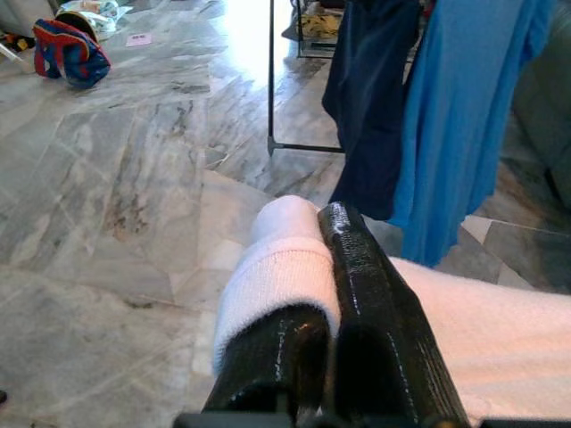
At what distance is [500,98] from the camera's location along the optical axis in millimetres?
652

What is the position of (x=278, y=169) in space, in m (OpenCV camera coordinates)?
(-0.027, -0.139, 1.252)

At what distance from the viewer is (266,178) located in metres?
1.23

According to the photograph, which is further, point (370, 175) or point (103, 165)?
point (103, 165)

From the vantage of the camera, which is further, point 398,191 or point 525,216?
point 525,216

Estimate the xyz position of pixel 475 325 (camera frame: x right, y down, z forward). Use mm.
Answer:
(51, 31, 97)

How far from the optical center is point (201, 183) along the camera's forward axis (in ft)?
4.02

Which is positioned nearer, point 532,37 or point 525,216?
point 532,37

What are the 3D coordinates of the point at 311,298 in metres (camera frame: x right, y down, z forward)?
(0.004, 0.014, 0.059)

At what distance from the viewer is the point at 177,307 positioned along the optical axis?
3.083ft

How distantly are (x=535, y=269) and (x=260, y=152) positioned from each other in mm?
916

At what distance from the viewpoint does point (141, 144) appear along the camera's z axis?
53.89 inches

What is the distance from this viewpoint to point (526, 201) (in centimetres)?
110.6

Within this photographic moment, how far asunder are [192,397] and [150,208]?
0.60m

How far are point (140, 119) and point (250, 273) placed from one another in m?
1.58

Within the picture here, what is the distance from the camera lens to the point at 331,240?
7.7cm

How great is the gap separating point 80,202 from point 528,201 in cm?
143.0

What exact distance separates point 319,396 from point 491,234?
114.1 cm

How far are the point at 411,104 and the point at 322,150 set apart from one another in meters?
0.73

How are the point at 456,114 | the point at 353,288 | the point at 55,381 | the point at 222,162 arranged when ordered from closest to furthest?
1. the point at 353,288
2. the point at 456,114
3. the point at 55,381
4. the point at 222,162

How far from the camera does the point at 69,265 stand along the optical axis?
1.03 metres

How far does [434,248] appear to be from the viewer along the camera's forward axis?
31.79 inches

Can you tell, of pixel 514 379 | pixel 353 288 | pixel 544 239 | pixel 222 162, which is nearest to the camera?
pixel 353 288
